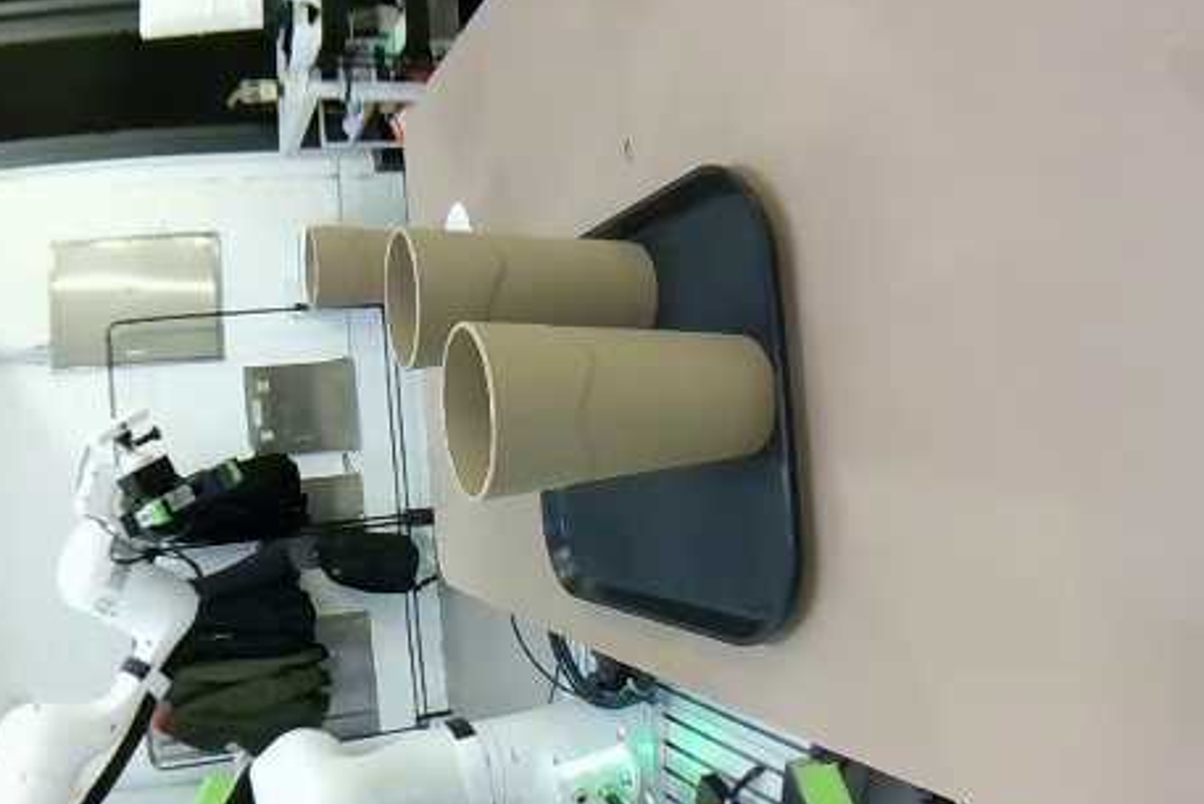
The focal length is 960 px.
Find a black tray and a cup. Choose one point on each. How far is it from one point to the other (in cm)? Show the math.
Black tray: pixel (691, 546), depth ≈ 58.4 cm
Cup: pixel (551, 407), depth ≈ 42.8 cm
Offset in the image plane ≈ 11.7 cm
Depth offset = 58.4 - 42.8 = 15.6 cm
Distance = sqrt(offset in the image plane^2 + depth offset^2) = sqrt(11.7^2 + 15.6^2) = 19.5 cm
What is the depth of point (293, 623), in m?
3.979
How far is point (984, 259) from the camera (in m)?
0.333
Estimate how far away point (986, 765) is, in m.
0.357
